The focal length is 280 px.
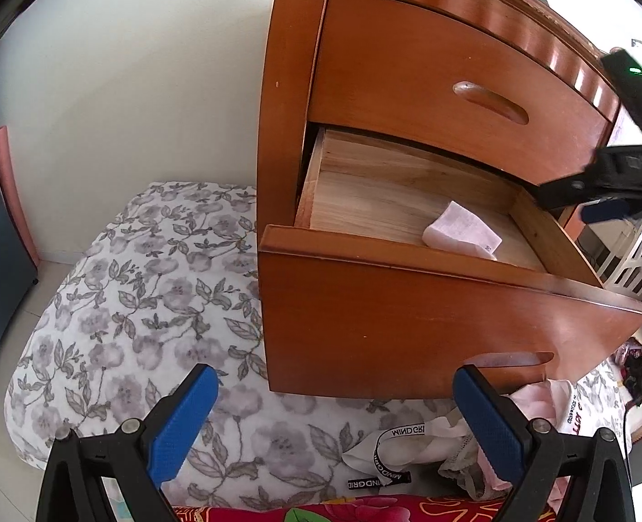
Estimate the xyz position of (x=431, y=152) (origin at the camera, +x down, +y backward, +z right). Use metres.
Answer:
(-0.168, -0.374, 0.164)

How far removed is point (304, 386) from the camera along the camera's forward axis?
19.2 centimetres

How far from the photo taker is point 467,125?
9.54 inches

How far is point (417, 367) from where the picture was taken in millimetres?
169

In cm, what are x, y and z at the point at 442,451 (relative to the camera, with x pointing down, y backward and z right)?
(17.7, -19.7, 11.3)

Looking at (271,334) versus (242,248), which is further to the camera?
(242,248)

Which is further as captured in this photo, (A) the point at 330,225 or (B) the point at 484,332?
(A) the point at 330,225

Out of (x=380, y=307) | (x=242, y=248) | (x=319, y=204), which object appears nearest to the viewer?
(x=380, y=307)

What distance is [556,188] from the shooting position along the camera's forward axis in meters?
0.122

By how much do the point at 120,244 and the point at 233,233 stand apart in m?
0.256

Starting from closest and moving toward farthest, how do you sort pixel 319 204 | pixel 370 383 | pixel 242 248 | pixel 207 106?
pixel 370 383 < pixel 319 204 < pixel 242 248 < pixel 207 106

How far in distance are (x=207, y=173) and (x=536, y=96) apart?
0.736 m

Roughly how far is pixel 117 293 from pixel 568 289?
0.578 meters

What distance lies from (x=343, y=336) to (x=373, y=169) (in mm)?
311

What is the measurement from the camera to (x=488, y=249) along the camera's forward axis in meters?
0.277

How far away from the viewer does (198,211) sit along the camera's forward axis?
0.583 m

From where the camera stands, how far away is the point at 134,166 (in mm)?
666

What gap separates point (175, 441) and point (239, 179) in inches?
28.10

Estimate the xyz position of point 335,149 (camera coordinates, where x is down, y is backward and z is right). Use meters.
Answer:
(-0.161, -0.379, 0.020)

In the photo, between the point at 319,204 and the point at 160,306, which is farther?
the point at 160,306

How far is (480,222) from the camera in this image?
0.953 ft

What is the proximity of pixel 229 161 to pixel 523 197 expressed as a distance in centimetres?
66.8

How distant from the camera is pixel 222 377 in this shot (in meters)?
0.320
